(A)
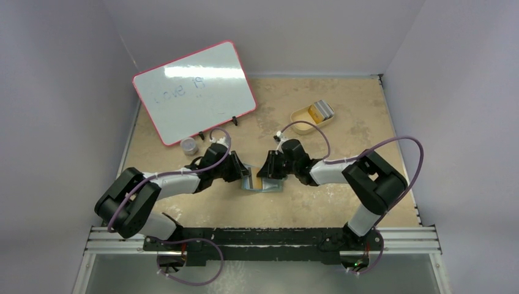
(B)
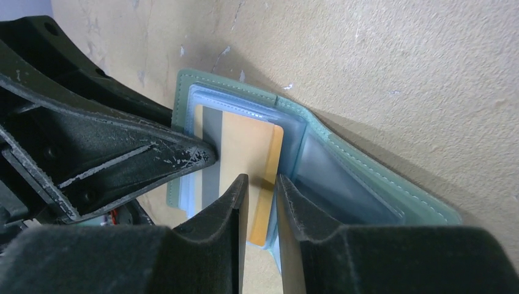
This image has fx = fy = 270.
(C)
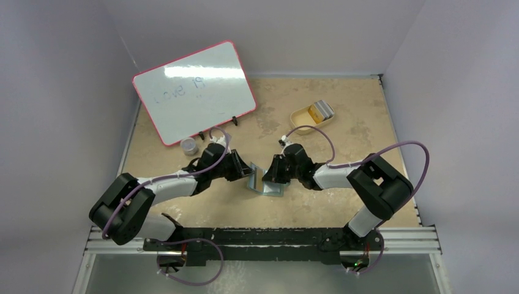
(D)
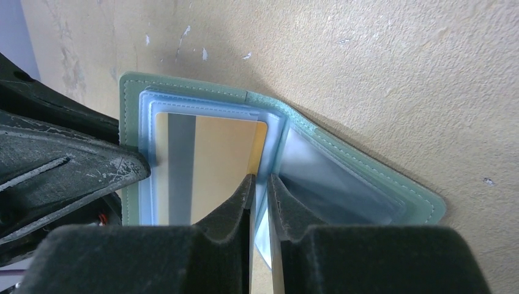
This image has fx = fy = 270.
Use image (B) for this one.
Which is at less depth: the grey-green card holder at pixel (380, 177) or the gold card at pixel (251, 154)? the grey-green card holder
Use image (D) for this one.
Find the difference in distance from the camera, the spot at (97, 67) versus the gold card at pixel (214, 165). by 0.148m
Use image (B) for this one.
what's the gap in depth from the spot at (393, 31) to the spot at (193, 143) It's 0.044m deeper.
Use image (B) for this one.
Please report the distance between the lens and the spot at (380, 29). About 0.106m.
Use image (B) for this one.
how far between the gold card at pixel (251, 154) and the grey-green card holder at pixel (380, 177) They're about 0.068m apart.
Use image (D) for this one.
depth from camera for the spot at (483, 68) Depth: 0.080m.
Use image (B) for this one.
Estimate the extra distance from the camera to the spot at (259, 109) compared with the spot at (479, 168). The spot at (259, 109) is 0.047m farther back.
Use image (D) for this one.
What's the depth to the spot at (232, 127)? 0.130m, roughly.
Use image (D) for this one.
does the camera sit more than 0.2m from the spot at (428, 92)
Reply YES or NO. NO
